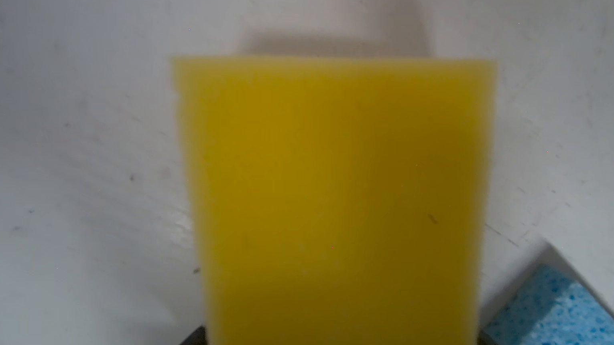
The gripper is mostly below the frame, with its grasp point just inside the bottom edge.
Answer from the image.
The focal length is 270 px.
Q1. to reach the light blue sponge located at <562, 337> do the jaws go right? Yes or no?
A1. yes

